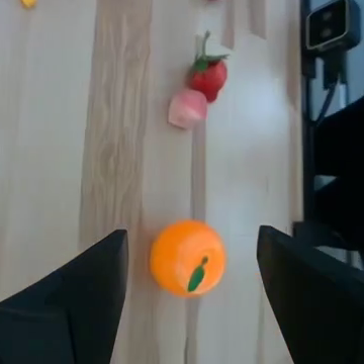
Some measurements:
Measured from the fingertips, the toy orange at pixel (187, 257) is 4.0 inches away.
